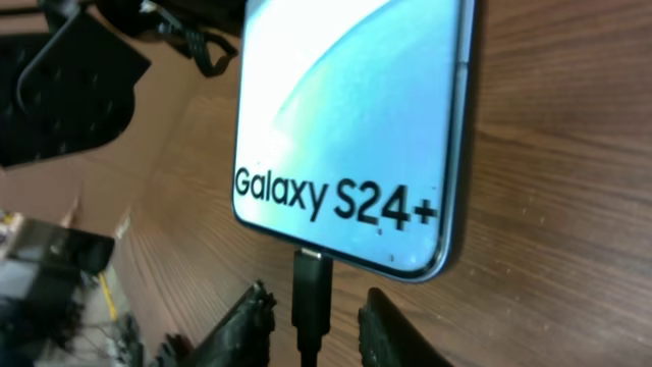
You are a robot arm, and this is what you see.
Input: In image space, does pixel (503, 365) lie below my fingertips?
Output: Yes.
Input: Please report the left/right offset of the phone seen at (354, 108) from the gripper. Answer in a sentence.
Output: The lateral offset of the phone from the gripper fingertips is 0.7 centimetres to the right.
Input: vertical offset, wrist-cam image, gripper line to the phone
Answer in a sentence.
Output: For the arm to point straight at the phone, its up/down shift in the gripper's own frame is 5.5 centimetres up.
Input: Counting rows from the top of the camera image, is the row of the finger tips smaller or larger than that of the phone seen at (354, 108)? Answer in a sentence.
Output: The row number is larger for the finger tips.
